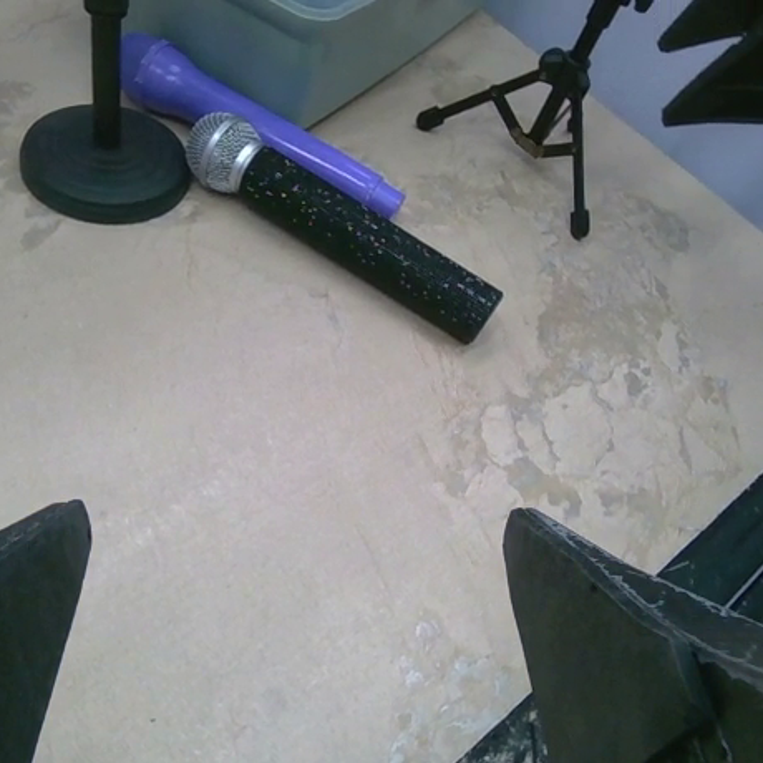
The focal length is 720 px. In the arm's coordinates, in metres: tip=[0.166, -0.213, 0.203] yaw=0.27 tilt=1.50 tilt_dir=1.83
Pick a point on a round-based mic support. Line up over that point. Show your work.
Round-based mic support: pixel (103, 170)
Going straight down, the gripper lands at: (210, 740)
Offset right in the picture ~ -0.106 m
Offset up in the picture ~ 0.326 m
Picture right, in the arm's axes = (cos(yaw), sin(yaw)) = (cos(0.27), sin(0.27)) = (0.964, 0.267)
Picture up, in the arm's axes = (-sin(yaw), cos(yaw)) = (-0.267, 0.964)
Move = offset right * picture right + offset up * picture up = -0.106 * (0.964, 0.267) + 0.326 * (-0.267, 0.964) = (-0.189, 0.286) m
New position = tip + move = (0.166, -0.213) + (-0.189, 0.286) = (-0.023, 0.073) m
Distance to move = sqrt((-0.189)**2 + 0.286**2) = 0.343 m
Already lined up (within 0.02 m)? 0.343 >= 0.02, so no
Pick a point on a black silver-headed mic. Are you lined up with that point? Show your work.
Black silver-headed mic: pixel (442, 291)
Going straight down, the gripper lands at: (210, 740)
Offset right in the picture ~ 0.114 m
Offset up in the picture ~ 0.257 m
Picture right, in the arm's axes = (cos(yaw), sin(yaw)) = (cos(0.27), sin(0.27)) = (0.964, 0.267)
Picture up, in the arm's axes = (-sin(yaw), cos(yaw)) = (-0.267, 0.964)
Move = offset right * picture right + offset up * picture up = 0.114 * (0.964, 0.267) + 0.257 * (-0.267, 0.964) = (0.041, 0.278) m
New position = tip + move = (0.166, -0.213) + (0.041, 0.278) = (0.207, 0.065) m
Distance to move = sqrt(0.041**2 + 0.278**2) = 0.281 m
Lined up (within 0.02 m)? 0.281 >= 0.02, so no
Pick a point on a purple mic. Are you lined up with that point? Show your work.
Purple mic: pixel (168, 87)
Going straight down, the gripper lands at: (210, 740)
Offset right in the picture ~ -0.077 m
Offset up in the picture ~ 0.411 m
Picture right, in the arm's axes = (cos(yaw), sin(yaw)) = (cos(0.27), sin(0.27)) = (0.964, 0.267)
Picture up, in the arm's axes = (-sin(yaw), cos(yaw)) = (-0.267, 0.964)
Move = offset right * picture right + offset up * picture up = -0.077 * (0.964, 0.267) + 0.411 * (-0.267, 0.964) = (-0.184, 0.376) m
New position = tip + move = (0.166, -0.213) + (-0.184, 0.376) = (-0.018, 0.163) m
Distance to move = sqrt((-0.184)**2 + 0.376**2) = 0.419 m
Lined up (within 0.02 m)? 0.419 >= 0.02, so no
